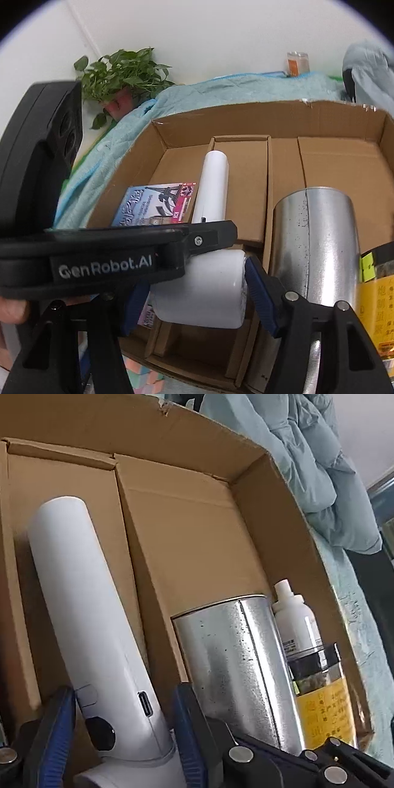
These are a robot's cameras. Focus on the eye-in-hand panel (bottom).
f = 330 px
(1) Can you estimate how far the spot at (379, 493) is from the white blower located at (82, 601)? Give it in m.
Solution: roughly 3.000 m
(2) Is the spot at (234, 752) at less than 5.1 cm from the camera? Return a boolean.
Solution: false
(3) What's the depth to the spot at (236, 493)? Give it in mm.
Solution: Roughly 430 mm from the viewpoint.
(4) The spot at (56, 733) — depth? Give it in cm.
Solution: Approximately 8.0 cm.
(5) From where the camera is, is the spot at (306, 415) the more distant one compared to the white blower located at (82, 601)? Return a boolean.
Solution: true
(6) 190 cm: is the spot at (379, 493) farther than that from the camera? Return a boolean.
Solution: true
